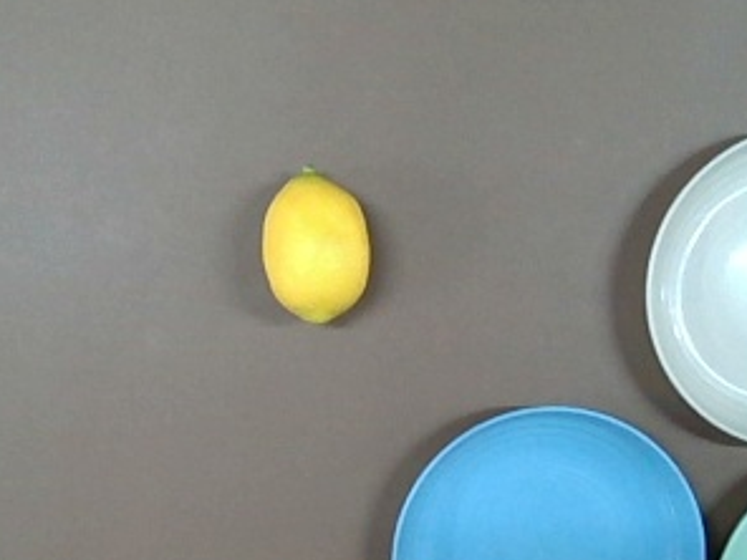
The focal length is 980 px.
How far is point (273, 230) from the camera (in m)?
0.574
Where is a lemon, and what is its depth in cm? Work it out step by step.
Location: (316, 238)
Opposite edges: (316, 172), (316, 321)
Size in pixels = 321 − 172 = 149 px
Actual size ≈ 8.8 cm
Depth = focal length × actual size / size in pixels = 980 × 8.8 / 149 = 57.9 cm
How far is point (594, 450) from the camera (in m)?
0.622
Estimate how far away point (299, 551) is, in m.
0.646
